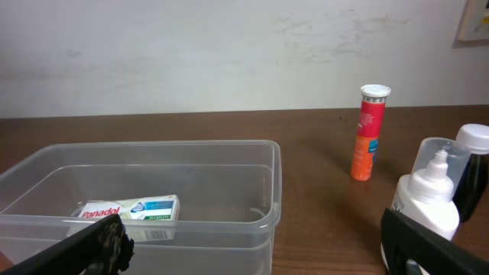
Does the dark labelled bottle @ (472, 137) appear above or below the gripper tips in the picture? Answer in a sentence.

In the picture, the dark labelled bottle @ (472, 137) is above the gripper tips.

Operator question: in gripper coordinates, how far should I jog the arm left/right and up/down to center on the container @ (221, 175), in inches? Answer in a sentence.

To line the gripper up with the container @ (221, 175) in its own frame, it should move 1.1 in left and 4.2 in down.

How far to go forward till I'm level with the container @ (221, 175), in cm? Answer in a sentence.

The gripper's remaining advance to be level with the container @ (221, 175) is 19.9 cm.

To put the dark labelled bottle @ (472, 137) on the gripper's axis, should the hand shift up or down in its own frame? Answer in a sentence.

In the end effector's frame, pointing straight at the dark labelled bottle @ (472, 137) requires the gripper to move down.

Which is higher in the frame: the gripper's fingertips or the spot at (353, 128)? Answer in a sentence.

In the frame, the spot at (353, 128) appears higher than the gripper's fingertips.

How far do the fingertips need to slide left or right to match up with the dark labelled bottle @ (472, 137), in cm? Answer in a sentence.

The off-center distance of the dark labelled bottle @ (472, 137) from the gripper centerline is 22.8 cm right.

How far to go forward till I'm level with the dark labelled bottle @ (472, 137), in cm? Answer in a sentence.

Along where the gripper points, the separation between its tips and the dark labelled bottle @ (472, 137) is 15.3 cm.

